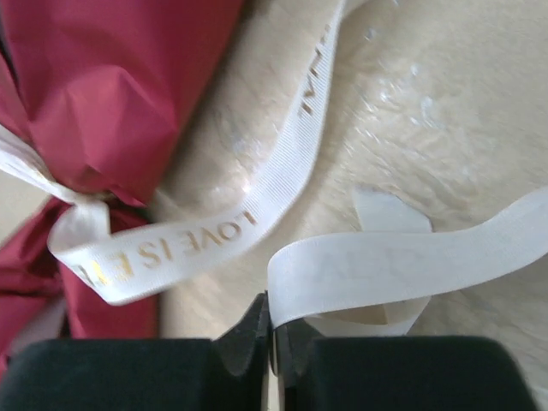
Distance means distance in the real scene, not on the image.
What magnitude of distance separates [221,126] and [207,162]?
19 mm

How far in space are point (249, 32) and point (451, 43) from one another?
0.265 ft

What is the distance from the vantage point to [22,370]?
3.2 cm

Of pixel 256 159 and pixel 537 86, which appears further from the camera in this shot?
pixel 256 159

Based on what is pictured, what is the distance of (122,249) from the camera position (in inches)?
5.74

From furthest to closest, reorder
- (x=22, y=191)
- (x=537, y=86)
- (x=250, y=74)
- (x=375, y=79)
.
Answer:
(x=22, y=191), (x=250, y=74), (x=375, y=79), (x=537, y=86)

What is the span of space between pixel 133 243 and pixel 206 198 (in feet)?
0.155

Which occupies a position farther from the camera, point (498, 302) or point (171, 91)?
point (171, 91)

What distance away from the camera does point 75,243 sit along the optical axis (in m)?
0.166

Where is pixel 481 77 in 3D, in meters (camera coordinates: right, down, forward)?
(0.065, -0.040, 0.116)

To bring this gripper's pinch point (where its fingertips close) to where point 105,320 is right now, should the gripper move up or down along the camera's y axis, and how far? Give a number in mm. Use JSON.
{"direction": "down", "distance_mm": 21}

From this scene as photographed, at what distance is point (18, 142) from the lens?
17.5 cm

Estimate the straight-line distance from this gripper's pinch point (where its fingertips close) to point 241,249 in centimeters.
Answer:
3.1

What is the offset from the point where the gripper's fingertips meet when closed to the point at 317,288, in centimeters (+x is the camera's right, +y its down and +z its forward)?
(1.6, -0.9, -1.7)

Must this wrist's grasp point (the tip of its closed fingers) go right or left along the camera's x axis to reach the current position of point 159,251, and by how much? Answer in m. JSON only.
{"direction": "left", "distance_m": 0.046}

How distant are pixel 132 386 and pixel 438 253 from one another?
0.118 m

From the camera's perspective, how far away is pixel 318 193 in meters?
0.152

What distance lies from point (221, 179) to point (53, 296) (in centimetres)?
12.2

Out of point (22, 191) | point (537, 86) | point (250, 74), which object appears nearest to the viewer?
point (537, 86)

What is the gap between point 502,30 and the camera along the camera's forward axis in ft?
0.364

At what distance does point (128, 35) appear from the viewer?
13.5cm

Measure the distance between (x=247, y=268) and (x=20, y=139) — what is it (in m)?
0.124

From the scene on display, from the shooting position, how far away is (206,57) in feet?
0.499

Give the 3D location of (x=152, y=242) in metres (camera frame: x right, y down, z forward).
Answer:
(-0.049, 0.015, 0.151)

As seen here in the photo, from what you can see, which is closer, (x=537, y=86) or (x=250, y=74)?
(x=537, y=86)

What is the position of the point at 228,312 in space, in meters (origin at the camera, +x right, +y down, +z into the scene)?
(-0.023, 0.055, 0.189)

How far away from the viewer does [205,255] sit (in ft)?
0.522
